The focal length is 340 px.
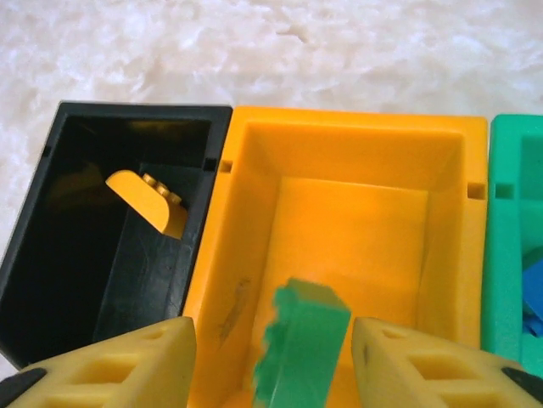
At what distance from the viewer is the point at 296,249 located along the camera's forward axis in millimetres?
224

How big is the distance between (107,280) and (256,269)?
126 mm

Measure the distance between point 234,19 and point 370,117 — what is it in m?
0.204

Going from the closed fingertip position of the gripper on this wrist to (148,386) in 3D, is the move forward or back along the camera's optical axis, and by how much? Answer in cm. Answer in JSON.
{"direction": "back", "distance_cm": 3.3}

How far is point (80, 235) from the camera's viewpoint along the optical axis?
0.227 meters

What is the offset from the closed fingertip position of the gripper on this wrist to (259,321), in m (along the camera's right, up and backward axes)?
(-0.009, -0.038, -0.122)

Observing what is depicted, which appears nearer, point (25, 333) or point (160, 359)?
point (160, 359)

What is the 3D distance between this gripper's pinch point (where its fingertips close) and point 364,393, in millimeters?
27

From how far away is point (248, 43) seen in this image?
284 mm

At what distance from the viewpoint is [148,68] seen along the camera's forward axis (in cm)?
30.6

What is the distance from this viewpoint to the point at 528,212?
0.194 m

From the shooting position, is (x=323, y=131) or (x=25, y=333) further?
(x=25, y=333)

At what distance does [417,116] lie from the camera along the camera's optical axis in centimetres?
15.0

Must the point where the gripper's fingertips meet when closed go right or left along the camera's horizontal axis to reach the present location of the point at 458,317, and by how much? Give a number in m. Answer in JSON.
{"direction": "right", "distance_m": 0.070}

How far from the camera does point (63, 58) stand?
340 millimetres

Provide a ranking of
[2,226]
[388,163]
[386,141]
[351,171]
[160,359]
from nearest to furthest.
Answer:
[160,359]
[386,141]
[388,163]
[351,171]
[2,226]

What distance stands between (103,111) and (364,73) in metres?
0.183

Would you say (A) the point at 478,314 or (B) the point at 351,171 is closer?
(A) the point at 478,314

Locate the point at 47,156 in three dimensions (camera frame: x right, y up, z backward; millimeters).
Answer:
(-137, 31, -201)

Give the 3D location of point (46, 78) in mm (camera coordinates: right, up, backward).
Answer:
(-231, 132, -338)

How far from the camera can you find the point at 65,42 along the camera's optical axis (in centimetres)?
34.5

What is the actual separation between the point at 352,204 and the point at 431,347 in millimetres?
156

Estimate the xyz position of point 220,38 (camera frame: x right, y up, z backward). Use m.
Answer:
(-0.045, 0.149, -0.293)

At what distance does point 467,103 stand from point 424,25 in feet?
0.236

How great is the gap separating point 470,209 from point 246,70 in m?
0.210

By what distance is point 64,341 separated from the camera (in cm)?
22.4

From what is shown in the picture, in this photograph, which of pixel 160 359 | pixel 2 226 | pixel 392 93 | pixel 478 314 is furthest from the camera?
pixel 2 226
